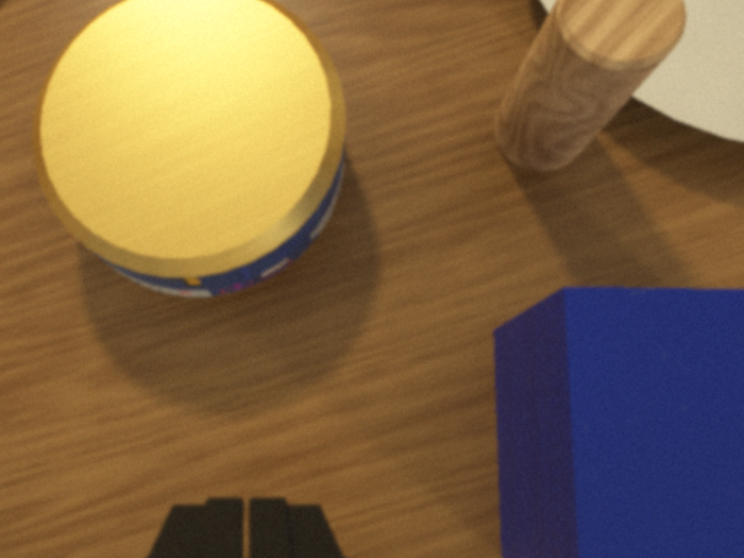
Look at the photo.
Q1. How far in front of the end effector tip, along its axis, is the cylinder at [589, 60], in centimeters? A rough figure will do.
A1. 5 cm

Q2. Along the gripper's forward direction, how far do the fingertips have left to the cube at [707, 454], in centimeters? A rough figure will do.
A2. 2 cm

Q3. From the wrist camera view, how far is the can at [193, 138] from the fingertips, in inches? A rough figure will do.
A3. 4 in

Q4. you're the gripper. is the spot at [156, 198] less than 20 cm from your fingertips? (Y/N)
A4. Y

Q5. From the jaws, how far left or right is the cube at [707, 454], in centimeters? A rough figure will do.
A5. 9 cm to the right

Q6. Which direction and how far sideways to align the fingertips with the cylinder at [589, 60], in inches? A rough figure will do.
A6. 3 in to the right

